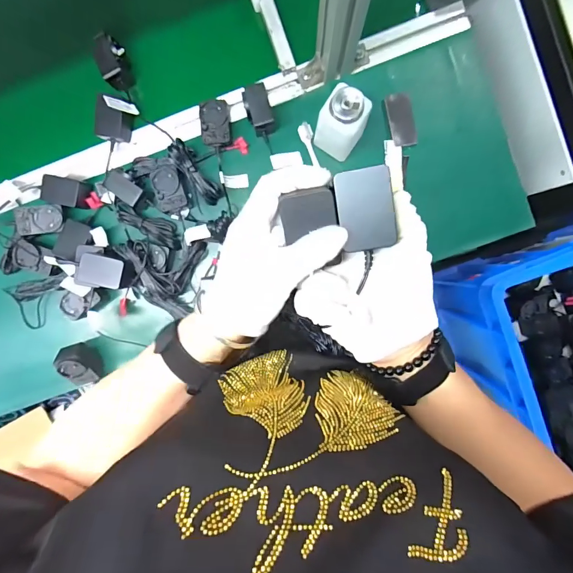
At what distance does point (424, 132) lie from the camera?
52.2 centimetres

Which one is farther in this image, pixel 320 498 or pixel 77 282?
pixel 77 282

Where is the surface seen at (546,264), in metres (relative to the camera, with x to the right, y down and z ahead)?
(0.369, -0.031, 0.505)

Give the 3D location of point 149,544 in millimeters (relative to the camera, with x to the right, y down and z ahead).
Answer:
(-61, 115, 158)

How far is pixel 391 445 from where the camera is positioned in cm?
21.3

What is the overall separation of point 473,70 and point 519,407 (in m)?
0.485

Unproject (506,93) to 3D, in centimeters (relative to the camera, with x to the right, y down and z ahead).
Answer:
(33.9, -29.7, 54.8)

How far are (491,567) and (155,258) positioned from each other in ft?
1.584

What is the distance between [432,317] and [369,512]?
0.498ft

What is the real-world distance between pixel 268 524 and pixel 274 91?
53.1cm

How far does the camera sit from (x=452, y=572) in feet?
0.523

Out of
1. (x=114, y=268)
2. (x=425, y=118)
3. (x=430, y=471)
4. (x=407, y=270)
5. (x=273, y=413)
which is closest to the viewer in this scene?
(x=430, y=471)

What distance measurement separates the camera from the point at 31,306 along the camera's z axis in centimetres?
55.9

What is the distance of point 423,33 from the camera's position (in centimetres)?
49.9

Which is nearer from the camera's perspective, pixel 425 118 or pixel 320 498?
pixel 320 498

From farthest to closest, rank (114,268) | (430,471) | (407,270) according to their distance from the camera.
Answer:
(114,268) > (407,270) > (430,471)

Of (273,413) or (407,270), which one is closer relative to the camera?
(273,413)

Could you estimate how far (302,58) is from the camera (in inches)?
21.34

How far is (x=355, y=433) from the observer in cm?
22.2

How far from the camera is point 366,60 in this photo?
1.661 feet

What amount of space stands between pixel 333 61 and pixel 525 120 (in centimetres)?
31.1

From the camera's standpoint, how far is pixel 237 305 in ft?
0.900

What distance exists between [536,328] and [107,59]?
2.699 ft
